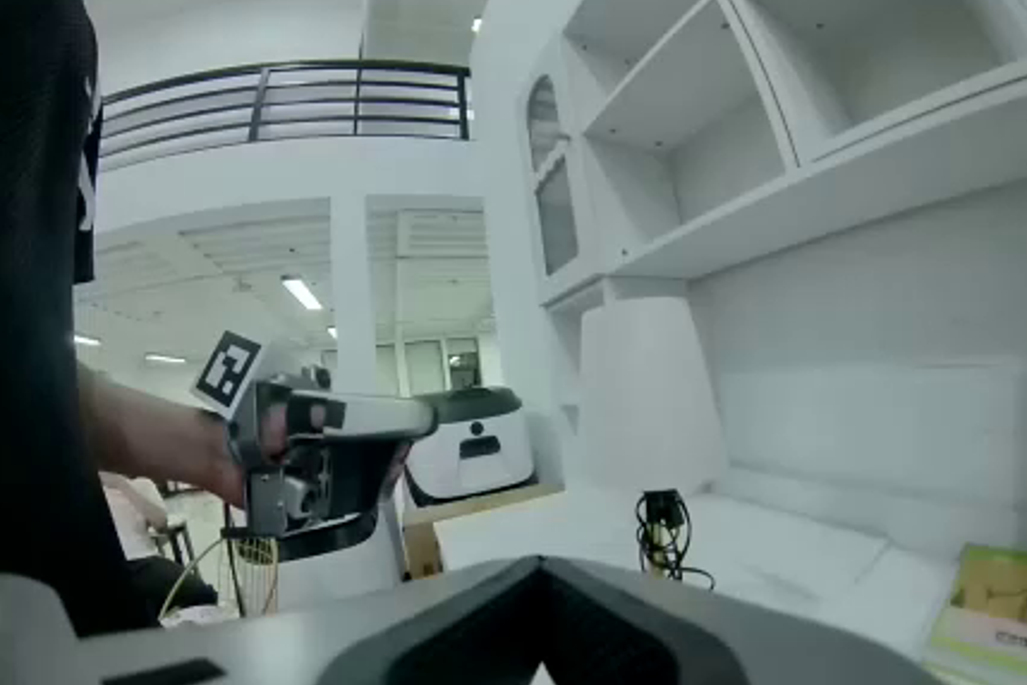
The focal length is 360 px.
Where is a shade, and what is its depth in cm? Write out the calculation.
Location: (647, 386)
Edge pixels: (627, 297), (656, 487)
Apparent size = sqrt((656 - 627)^2 + (487 - 297)^2) = 192 px
Actual size ≈ 17.3 cm
Distance from the camera = focal length * actual size / apparent size = 360 * 17.3 / 192 = 32.4 cm
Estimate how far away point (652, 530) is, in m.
0.39
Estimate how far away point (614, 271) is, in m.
0.68
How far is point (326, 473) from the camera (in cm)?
24.5
